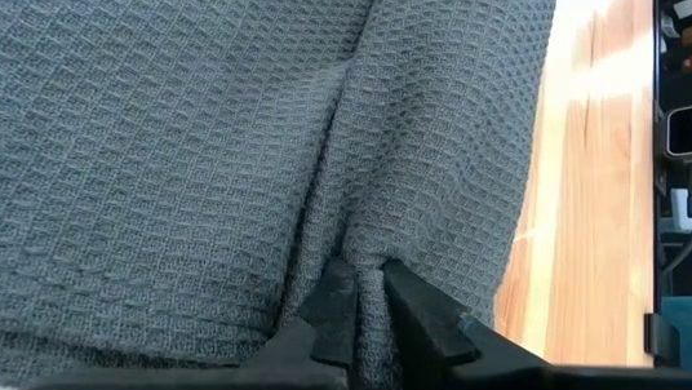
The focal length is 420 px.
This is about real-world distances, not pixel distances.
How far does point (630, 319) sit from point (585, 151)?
0.11 metres

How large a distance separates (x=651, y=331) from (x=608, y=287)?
6.2 cm

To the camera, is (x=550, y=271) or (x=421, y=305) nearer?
(x=421, y=305)

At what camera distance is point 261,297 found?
0.338 ft

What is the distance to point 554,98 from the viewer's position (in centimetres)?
23.1

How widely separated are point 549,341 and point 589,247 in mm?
70

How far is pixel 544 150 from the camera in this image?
21.7 centimetres

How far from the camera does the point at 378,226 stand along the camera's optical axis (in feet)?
0.33

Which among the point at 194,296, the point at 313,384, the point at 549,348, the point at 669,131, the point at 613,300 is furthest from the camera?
the point at 669,131

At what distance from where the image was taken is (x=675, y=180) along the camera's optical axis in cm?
33.1

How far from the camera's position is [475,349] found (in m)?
0.06

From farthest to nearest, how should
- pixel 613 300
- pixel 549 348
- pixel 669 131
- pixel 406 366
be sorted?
pixel 669 131 > pixel 613 300 > pixel 549 348 > pixel 406 366

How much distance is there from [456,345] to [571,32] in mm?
251

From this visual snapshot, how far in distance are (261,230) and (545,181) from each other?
0.17 meters

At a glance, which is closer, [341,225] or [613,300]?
[341,225]

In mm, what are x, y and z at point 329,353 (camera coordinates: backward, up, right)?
(-61, -23, -2)

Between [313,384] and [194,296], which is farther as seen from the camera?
[194,296]

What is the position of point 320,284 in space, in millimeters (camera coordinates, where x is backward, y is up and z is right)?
(-87, -19, -5)

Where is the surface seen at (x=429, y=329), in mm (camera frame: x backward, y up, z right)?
(-68, -22, 13)

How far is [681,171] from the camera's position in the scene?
0.33 meters

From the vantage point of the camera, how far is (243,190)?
4.27 inches

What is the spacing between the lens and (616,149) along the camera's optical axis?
11.14 inches

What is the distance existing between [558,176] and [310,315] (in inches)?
7.67
